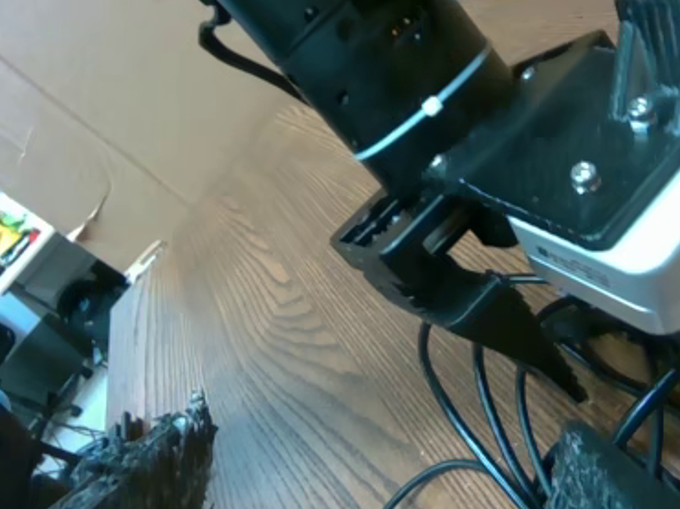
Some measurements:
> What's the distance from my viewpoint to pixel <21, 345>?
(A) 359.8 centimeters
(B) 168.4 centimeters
A
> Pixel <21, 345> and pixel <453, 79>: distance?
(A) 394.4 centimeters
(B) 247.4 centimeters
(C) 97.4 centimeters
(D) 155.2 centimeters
A
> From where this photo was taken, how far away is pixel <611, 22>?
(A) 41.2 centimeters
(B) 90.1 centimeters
A
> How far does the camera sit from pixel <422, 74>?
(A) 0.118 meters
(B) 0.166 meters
B
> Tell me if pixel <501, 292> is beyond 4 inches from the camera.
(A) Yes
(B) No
A
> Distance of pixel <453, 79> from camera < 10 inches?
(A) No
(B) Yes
B
